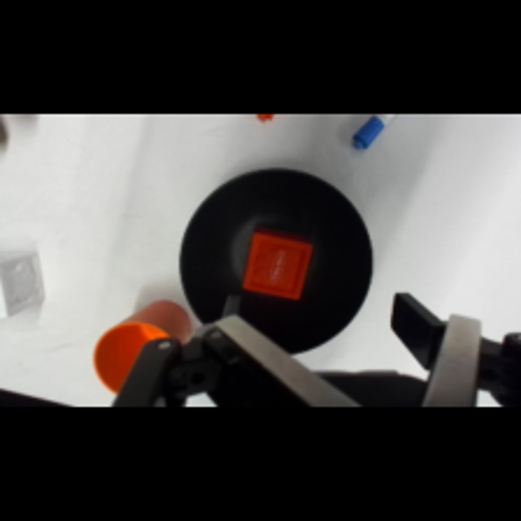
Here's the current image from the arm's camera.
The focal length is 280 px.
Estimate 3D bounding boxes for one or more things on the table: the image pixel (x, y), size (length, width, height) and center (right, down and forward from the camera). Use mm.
black bowl: [217, 238]; [173, 159, 60]; [18, -4, 286] mm

